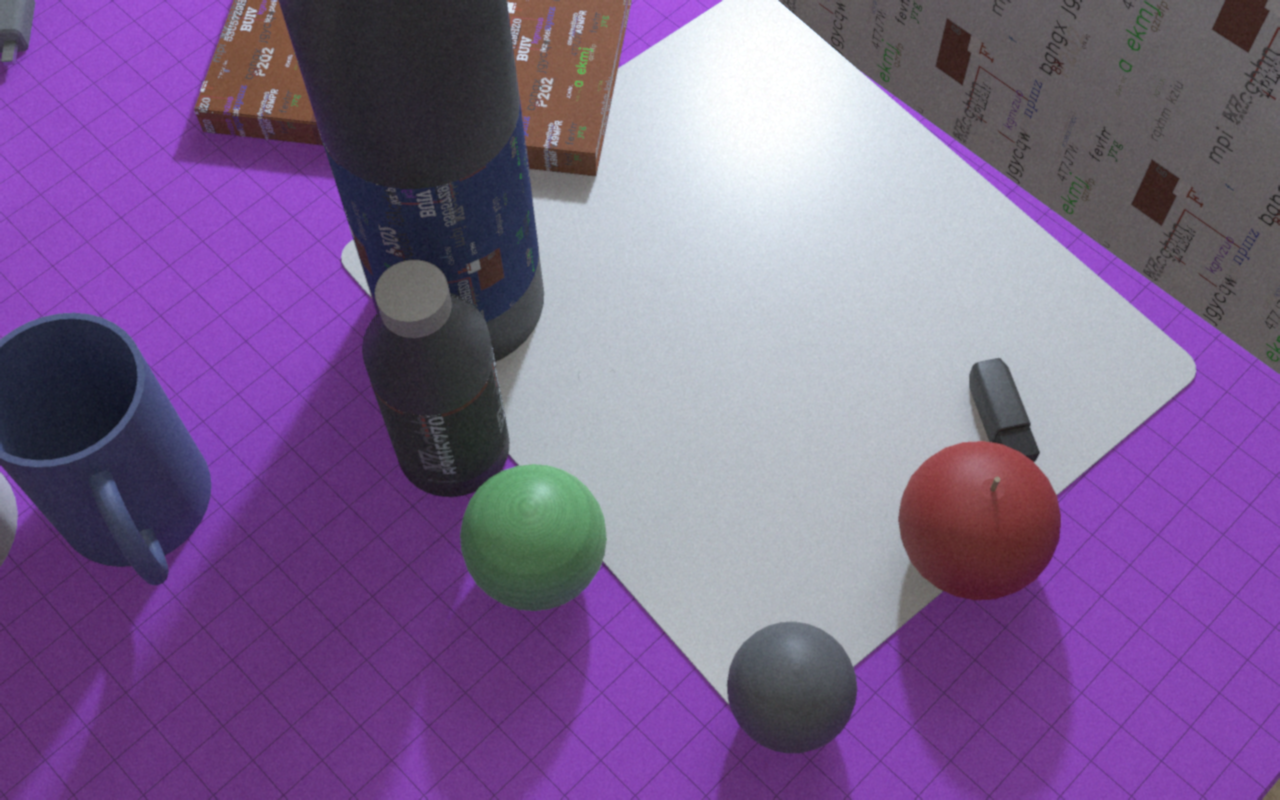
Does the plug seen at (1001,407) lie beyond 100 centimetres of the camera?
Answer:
Nope.
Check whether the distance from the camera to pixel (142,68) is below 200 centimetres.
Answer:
Yep.
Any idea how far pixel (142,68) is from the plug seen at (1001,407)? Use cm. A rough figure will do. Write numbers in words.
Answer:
Fifty-two centimetres.
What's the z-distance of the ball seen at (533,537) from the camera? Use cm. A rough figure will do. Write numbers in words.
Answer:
Sixty-six centimetres.
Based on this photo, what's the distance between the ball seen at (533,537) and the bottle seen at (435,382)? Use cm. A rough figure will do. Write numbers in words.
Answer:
Eight centimetres.
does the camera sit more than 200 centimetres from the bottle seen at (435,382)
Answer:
Nope.
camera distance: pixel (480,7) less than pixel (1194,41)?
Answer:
Yep.
